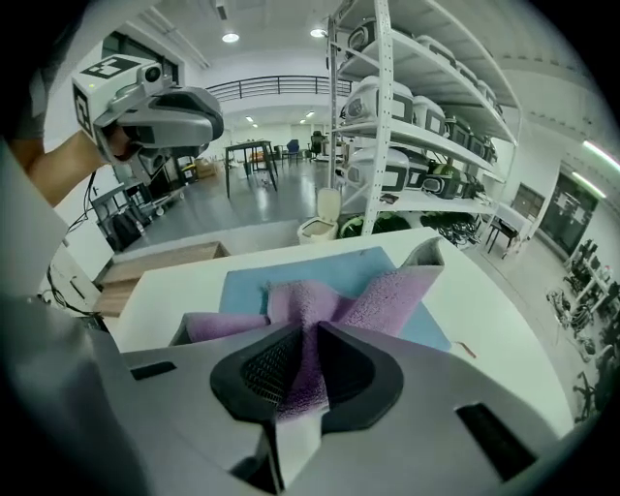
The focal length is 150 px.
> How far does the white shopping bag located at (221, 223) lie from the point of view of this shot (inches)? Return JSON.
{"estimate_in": null}
> i need the depth for point (244, 193)
I need it in inches. Return JSON.
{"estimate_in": 81.0}
> farther from camera: point (392, 219) than point (294, 123)? Return JSON.
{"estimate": false}
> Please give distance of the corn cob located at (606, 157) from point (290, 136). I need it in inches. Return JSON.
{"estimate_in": null}
> Can you see the purple cloth? Return JSON.
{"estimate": true}
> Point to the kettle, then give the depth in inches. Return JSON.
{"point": null, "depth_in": null}
